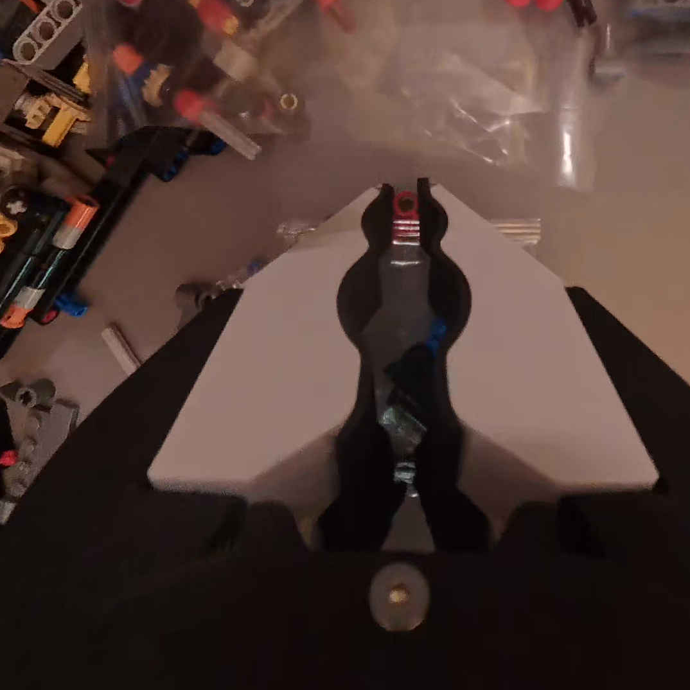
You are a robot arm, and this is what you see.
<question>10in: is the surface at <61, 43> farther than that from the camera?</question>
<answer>no</answer>
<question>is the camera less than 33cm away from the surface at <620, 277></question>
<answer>yes</answer>
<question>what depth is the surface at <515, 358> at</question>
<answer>Depth: 8.0cm.</answer>
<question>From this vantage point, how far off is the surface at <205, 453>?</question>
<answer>Close to 7.3cm.</answer>
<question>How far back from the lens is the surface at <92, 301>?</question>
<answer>Somewhere near 18.5cm.</answer>
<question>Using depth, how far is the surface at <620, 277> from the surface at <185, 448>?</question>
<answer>Best guess: 12.6cm.</answer>
